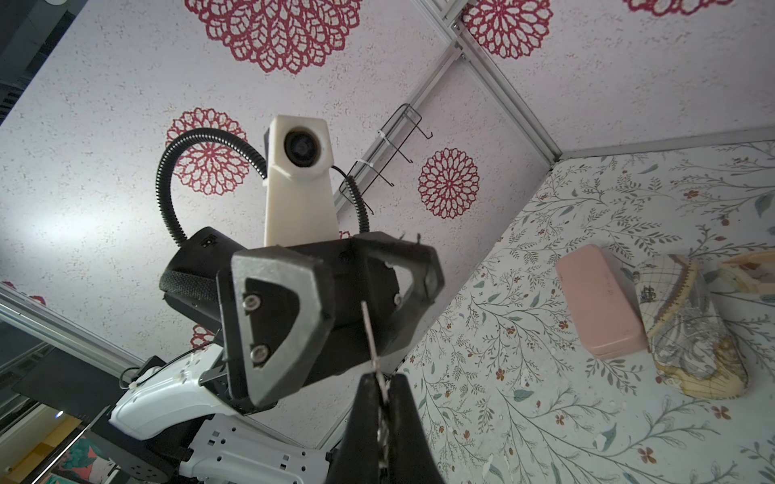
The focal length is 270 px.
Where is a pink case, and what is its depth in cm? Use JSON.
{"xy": [609, 326], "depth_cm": 34.1}
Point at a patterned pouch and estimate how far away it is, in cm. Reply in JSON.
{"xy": [695, 353], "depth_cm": 26.5}
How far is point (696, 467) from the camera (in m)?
0.25
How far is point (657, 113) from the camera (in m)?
0.48
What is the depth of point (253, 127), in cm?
59.2
